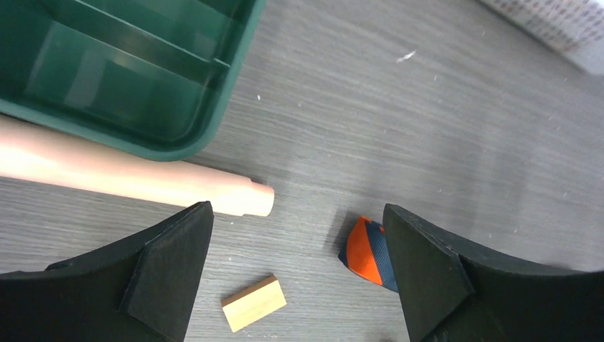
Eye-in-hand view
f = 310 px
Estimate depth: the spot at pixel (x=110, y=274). Approx. 7.1 centimeters.
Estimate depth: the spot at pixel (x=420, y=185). Approx. 32.6 centimeters.
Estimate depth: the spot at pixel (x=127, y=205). Approx. 22.9 centimeters.
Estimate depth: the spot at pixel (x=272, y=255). Approx. 27.2 centimeters.
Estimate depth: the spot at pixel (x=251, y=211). Approx. 23.8 centimeters.
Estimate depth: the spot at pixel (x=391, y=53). Approx. 30.4 centimeters.
